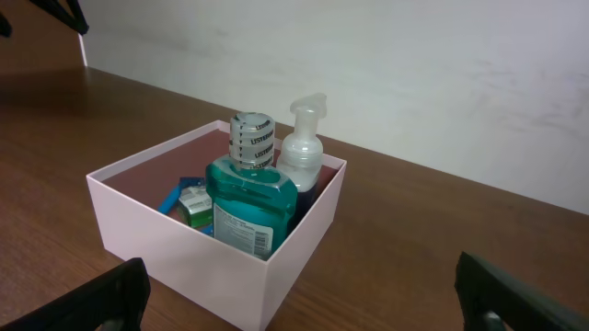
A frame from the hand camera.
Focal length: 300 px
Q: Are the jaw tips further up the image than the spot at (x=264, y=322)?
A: Yes.
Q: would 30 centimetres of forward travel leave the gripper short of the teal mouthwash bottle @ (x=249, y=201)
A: no
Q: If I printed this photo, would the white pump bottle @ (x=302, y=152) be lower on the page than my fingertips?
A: No.
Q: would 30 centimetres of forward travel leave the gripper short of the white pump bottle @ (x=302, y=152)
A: no
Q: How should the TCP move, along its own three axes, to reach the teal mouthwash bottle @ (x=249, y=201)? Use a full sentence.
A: In the end effector's frame, the offset from the fingertips to the teal mouthwash bottle @ (x=249, y=201) is 3.2 centimetres to the left, 4.7 centimetres down and 12.0 centimetres forward.
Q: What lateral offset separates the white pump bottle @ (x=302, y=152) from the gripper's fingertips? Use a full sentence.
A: To line the gripper up with the white pump bottle @ (x=302, y=152), it needs to move 0.9 centimetres to the right.
